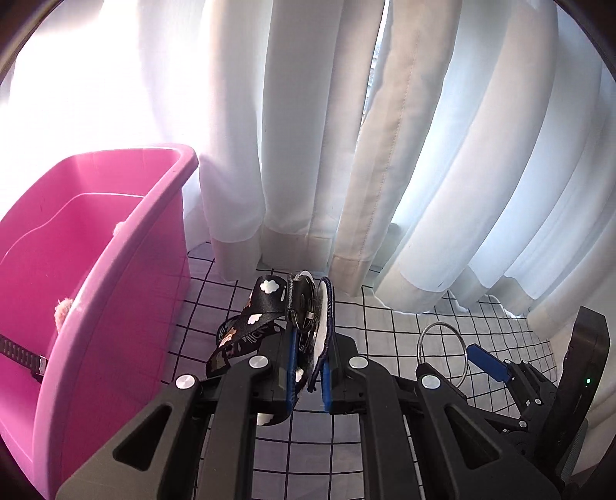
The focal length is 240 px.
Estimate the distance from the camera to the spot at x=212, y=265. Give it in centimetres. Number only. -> 33.6
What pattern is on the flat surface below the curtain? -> It has a grid of dark crossing lines on a pale background.
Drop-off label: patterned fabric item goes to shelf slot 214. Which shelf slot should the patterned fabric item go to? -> It should go to shelf slot 214.
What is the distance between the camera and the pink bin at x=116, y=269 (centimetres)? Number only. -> 9.6
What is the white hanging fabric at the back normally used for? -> Covering a window
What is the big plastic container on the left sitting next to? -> It's next to the white curtain, on the gridded surface.
